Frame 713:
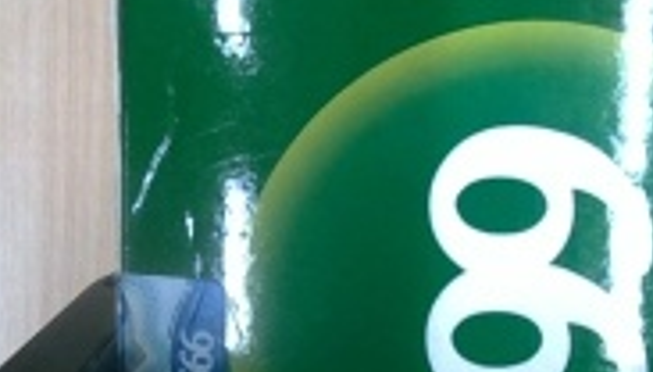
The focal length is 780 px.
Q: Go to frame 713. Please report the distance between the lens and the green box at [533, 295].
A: 7.1 cm
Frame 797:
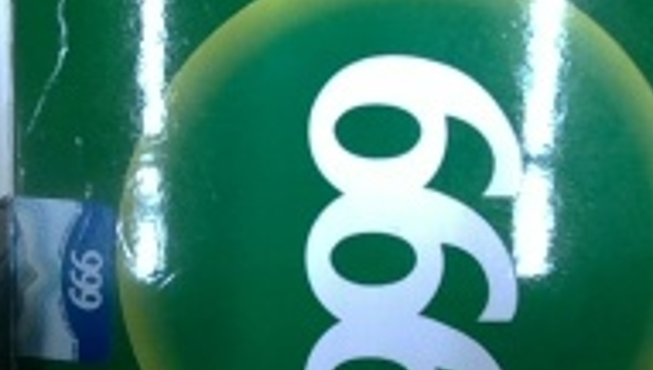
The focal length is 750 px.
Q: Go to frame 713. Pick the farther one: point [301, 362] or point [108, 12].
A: Point [108, 12]
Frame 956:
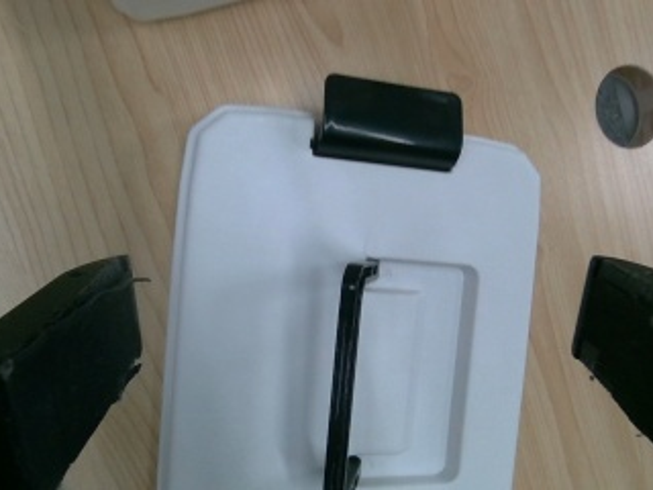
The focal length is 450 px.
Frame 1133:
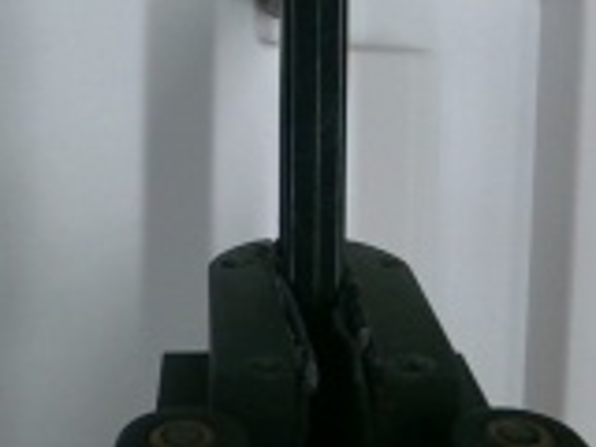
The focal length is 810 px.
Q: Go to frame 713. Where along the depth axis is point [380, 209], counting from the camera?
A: 7.2 cm
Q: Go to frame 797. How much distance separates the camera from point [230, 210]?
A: 7.3 cm
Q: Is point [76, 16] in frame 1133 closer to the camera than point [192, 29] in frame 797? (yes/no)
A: No
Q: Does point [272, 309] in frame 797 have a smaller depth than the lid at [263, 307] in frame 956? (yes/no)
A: Yes
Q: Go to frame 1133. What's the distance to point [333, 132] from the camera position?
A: 9.4 cm
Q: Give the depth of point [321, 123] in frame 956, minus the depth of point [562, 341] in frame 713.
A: 12.3 cm
